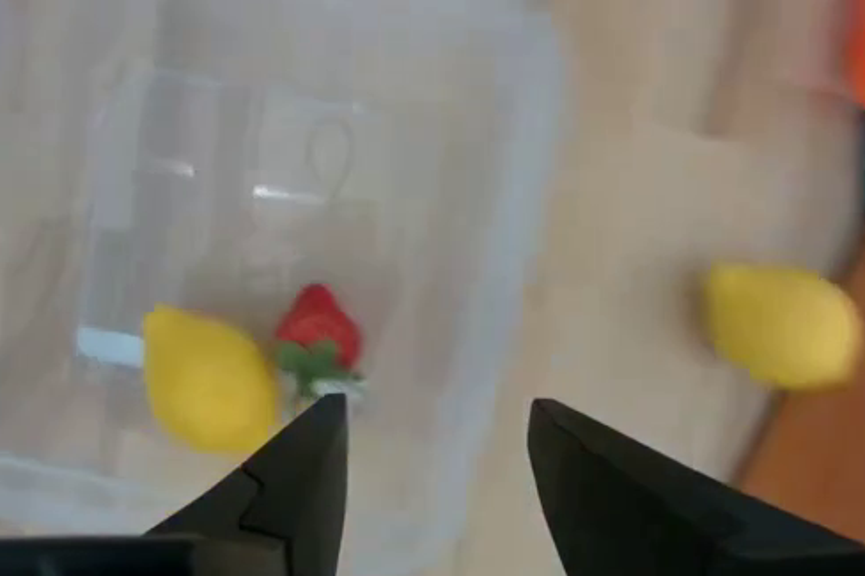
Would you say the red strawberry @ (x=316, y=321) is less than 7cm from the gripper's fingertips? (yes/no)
No

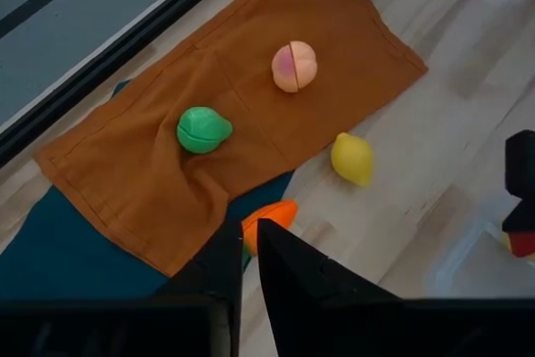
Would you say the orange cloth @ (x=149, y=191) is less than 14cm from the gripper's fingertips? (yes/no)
No

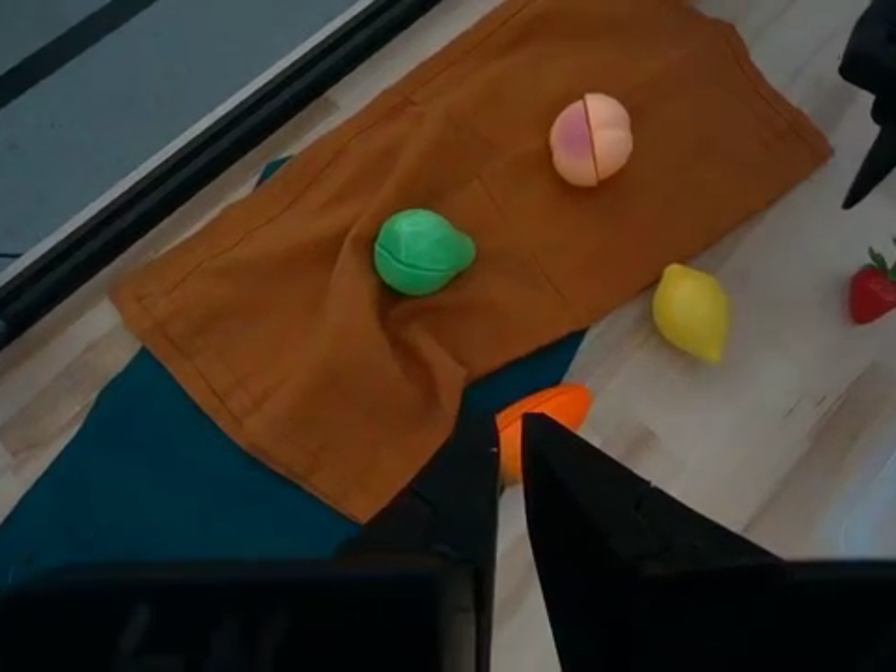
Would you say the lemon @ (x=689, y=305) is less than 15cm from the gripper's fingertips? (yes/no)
No

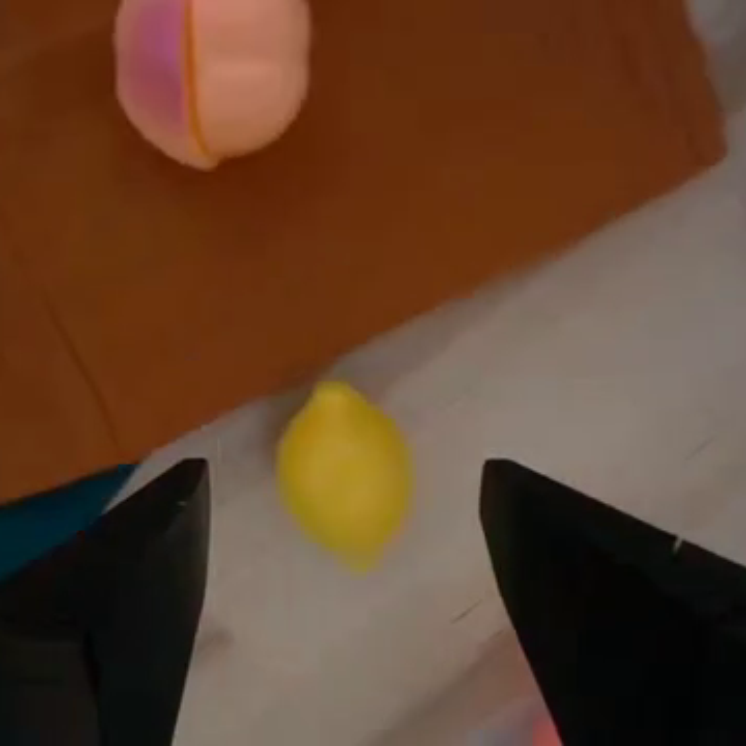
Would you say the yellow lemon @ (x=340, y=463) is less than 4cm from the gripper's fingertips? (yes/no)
No

